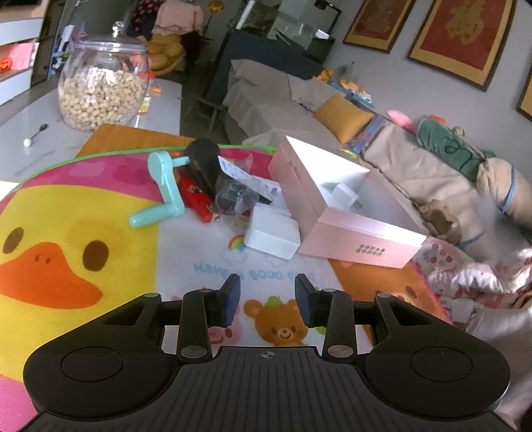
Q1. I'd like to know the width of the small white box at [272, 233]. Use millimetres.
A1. 56 mm

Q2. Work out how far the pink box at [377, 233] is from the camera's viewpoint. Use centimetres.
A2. 28.2 cm

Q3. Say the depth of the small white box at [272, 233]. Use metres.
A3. 0.250 m

